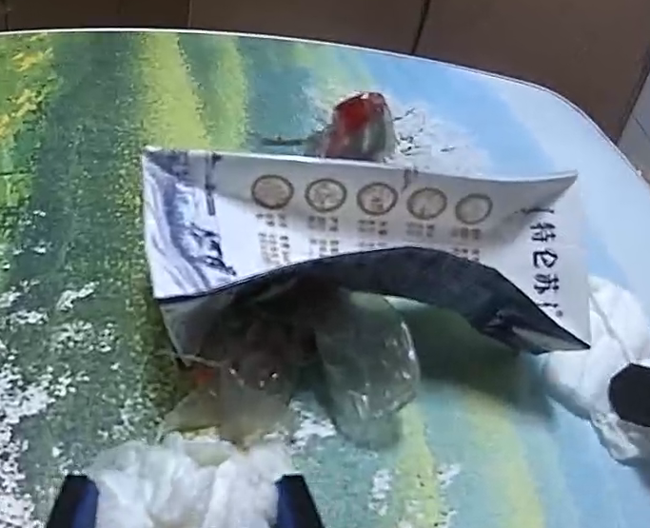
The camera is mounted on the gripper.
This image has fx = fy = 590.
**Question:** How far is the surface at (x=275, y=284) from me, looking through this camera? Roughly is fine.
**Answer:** 139 mm

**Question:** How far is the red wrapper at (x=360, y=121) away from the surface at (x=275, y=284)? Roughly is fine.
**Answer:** 66 mm

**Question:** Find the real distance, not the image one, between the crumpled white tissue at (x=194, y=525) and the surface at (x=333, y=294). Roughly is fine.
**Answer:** 71 mm

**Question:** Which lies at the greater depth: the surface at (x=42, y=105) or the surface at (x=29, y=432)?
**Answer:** the surface at (x=42, y=105)

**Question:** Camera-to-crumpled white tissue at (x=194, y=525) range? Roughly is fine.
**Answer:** 104 mm

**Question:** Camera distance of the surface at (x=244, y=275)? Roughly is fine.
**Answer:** 140 mm

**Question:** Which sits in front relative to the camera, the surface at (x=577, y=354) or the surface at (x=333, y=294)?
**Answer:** the surface at (x=333, y=294)

